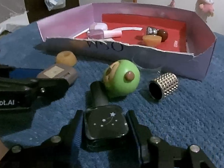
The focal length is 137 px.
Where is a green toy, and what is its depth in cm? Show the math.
Pixel: (122, 80)
Opposite edges: (103, 84), (139, 71)
Apparent span = sqrt((139 - 103)^2 + (84 - 71)^2) = 38 px
Real span: about 3.7 cm
Distance = focal length * real span / apparent span = 137 * 3.7 / 38 = 13.3 cm
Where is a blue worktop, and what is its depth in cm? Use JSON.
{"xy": [215, 125], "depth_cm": 9.9}
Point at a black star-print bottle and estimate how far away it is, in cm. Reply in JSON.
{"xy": [105, 126], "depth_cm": 9.5}
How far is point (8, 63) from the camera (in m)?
0.242
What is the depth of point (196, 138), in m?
0.095
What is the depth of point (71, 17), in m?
0.305
